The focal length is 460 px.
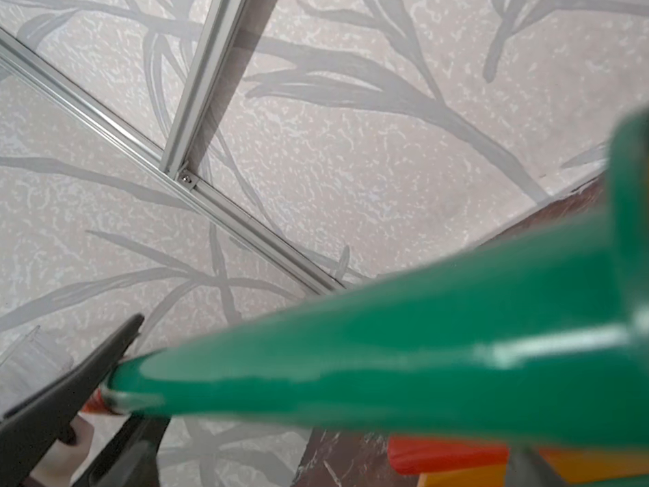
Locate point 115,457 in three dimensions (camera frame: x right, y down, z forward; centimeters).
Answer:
(-9.5, 8.9, 21.9)

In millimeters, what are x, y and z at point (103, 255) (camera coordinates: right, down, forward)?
(-326, 13, 687)

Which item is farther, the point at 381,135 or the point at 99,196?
the point at 99,196

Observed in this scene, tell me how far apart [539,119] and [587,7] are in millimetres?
109

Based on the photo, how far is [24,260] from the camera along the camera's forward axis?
641mm

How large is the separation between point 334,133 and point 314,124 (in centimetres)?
2.8

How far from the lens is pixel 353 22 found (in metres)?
0.467

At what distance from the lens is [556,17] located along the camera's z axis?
15.16 inches

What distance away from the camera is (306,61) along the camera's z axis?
20.63 inches

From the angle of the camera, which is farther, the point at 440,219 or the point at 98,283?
the point at 98,283

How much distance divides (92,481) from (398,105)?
0.430 m

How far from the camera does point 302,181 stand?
26.49 inches

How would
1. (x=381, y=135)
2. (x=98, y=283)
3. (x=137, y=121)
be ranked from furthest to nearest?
(x=137, y=121) > (x=98, y=283) > (x=381, y=135)

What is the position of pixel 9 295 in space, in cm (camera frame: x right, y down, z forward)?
(-41.6, 6.0, 62.0)

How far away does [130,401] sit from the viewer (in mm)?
162

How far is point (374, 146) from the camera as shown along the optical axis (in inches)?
22.56

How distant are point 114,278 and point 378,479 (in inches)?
17.68

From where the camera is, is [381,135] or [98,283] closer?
[381,135]

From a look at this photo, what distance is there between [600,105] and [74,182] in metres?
0.701

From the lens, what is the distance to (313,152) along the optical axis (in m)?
0.622

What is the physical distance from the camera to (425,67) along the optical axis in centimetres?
47.0

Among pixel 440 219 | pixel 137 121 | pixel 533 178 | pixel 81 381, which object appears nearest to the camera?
pixel 81 381

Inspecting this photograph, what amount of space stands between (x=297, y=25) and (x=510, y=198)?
0.309 metres
